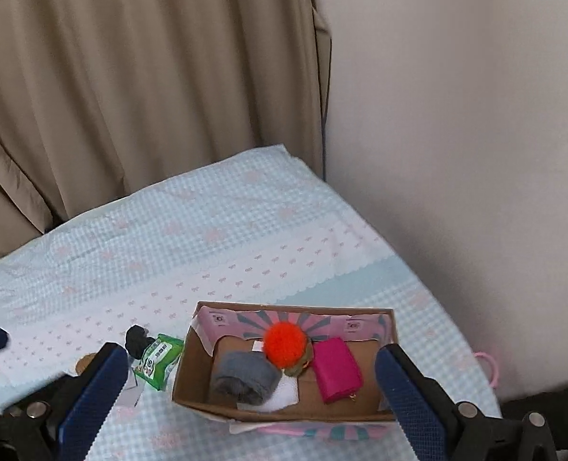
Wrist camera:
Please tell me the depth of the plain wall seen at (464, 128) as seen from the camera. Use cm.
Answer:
About 46.9 centimeters.
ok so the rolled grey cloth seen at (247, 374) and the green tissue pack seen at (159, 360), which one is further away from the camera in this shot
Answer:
The green tissue pack, by depth.
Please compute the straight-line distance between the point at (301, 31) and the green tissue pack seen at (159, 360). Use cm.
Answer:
About 91.5 centimeters apart.
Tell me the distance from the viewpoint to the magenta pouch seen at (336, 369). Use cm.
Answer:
39.6 centimeters, roughly.
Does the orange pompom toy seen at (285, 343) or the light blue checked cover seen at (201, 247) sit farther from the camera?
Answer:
The light blue checked cover sits farther back.
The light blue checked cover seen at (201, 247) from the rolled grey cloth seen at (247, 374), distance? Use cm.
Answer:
Around 35.1 centimeters.
